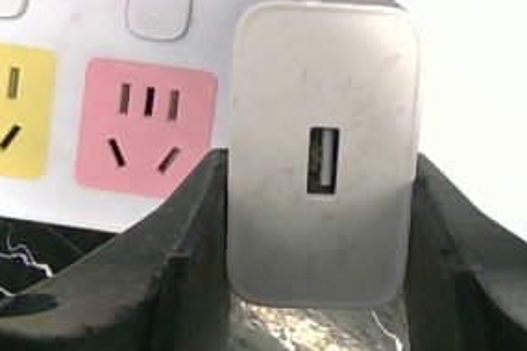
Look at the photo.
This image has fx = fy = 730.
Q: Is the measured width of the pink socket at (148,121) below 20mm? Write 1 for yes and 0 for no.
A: 0
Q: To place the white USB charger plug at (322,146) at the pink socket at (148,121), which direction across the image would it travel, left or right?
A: left
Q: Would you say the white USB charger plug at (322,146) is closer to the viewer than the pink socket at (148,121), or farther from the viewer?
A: closer
